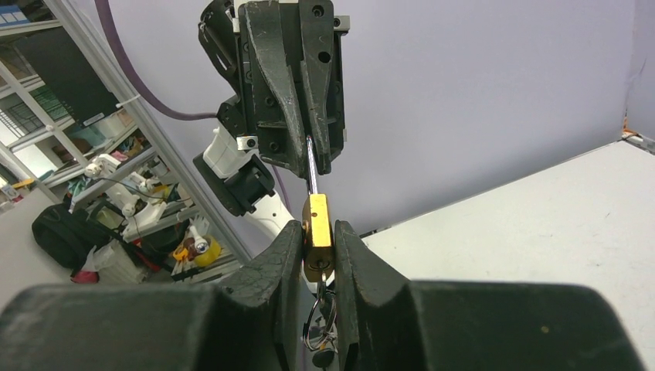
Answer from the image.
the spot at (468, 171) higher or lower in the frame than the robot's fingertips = higher
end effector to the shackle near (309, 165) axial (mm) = 32
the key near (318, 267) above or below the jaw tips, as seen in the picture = below
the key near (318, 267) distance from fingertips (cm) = 2.1
